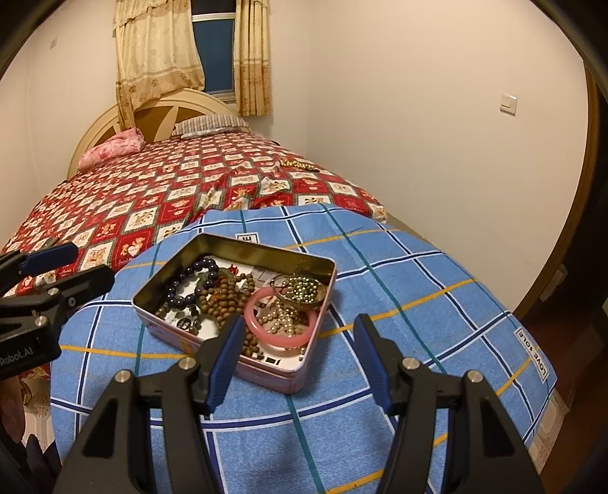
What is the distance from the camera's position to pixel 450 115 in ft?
2.752

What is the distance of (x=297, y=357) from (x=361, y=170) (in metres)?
1.723

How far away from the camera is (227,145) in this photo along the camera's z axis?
112.8 cm

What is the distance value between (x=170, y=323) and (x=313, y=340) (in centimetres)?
17.1

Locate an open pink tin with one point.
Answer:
(170, 328)

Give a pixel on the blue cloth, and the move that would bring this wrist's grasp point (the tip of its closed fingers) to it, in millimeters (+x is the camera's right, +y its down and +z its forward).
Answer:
[399, 304], offset (126, 19, 134)

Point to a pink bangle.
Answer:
(281, 341)

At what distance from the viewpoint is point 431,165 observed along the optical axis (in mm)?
1080

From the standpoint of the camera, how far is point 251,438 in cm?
15.0

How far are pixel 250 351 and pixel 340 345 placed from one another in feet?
0.300

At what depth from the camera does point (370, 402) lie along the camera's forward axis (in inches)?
6.87

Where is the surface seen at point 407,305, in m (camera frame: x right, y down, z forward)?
(0.138, 0.057, 0.261)

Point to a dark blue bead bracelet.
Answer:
(181, 278)

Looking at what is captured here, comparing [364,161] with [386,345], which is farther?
[364,161]

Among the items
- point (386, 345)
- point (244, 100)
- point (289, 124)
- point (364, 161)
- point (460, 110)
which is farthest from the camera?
point (289, 124)

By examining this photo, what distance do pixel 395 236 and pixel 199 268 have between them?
314mm

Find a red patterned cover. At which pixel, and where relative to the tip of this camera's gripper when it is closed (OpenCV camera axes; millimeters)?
(151,197), offset (-394, -204, 399)

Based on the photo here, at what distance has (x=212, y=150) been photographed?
1057mm

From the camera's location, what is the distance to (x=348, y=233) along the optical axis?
1.239ft

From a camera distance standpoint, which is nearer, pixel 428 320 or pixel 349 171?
pixel 428 320

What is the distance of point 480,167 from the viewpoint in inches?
31.62

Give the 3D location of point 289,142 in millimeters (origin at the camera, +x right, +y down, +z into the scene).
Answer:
(-73, -1272, 2307)
